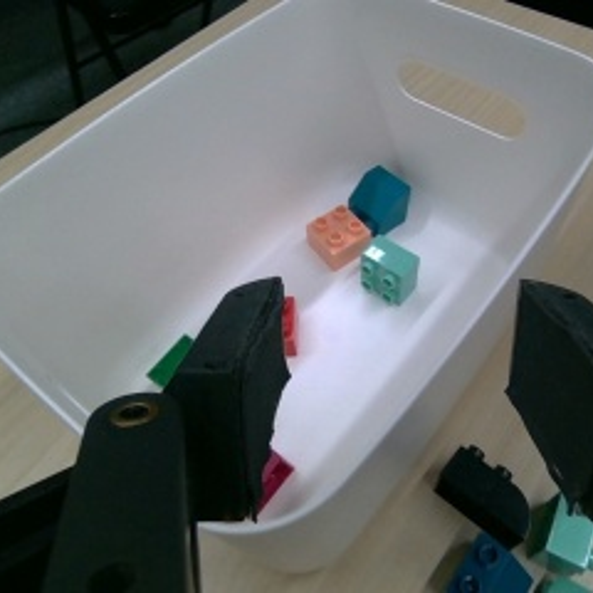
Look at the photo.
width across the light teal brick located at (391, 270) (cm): 3.6
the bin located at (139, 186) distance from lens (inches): 10.5
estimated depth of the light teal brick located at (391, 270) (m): 0.321
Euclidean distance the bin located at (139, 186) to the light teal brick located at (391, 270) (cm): 14.6
